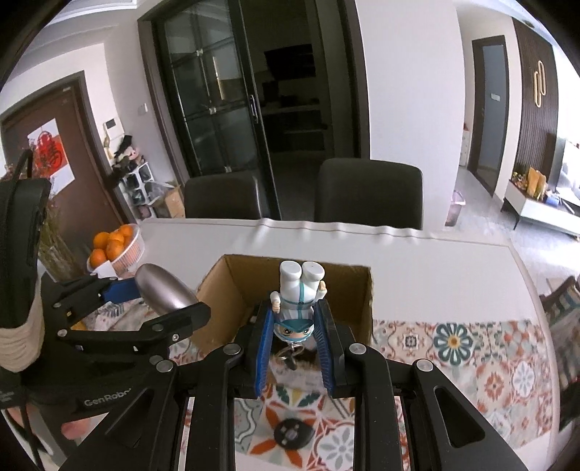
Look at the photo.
1. how far away is the small white-and-teal figurine at (299, 301) from the camera in this shot
approximately 11.5 centimeters
2. The point at (430, 198) — depth?
approximately 128.0 centimeters
3. Quick check: how far is the point at (355, 76) from the point at (308, 274)?
approximately 135.5 centimeters
4. Could you estimate how far the point at (355, 76) is from the camera?
approximately 96.1 centimeters
